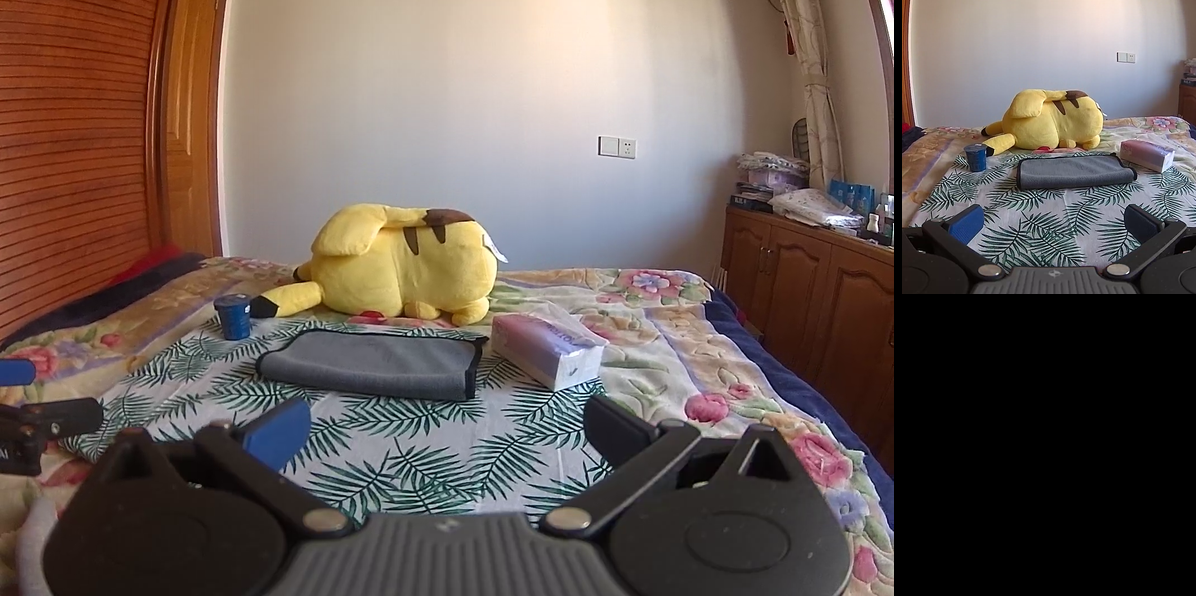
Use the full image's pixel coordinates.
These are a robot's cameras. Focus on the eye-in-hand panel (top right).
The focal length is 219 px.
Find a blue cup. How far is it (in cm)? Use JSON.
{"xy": [976, 158], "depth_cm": 58.0}
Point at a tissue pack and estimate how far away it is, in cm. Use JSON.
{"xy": [1148, 155], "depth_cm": 60.0}
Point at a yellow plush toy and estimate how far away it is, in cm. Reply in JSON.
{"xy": [1053, 123], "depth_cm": 80.7}
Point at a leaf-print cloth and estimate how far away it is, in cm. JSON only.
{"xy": [1024, 216], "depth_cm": 41.0}
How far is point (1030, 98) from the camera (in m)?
0.773
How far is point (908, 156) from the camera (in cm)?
64.2
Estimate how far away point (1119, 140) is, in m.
0.913
